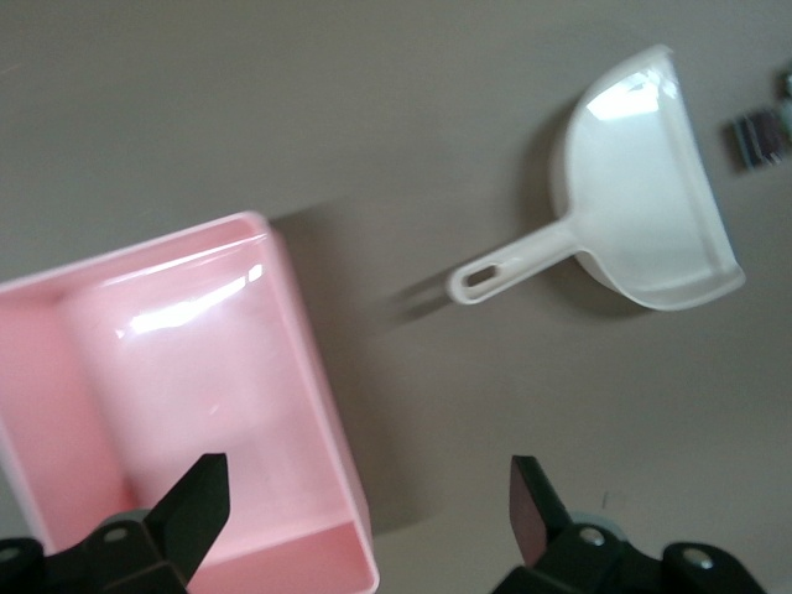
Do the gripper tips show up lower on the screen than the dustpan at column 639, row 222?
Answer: yes
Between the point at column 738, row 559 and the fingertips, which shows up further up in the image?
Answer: the fingertips
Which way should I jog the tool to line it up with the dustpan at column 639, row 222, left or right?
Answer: right
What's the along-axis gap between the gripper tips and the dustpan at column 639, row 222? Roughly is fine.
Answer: 32 centimetres
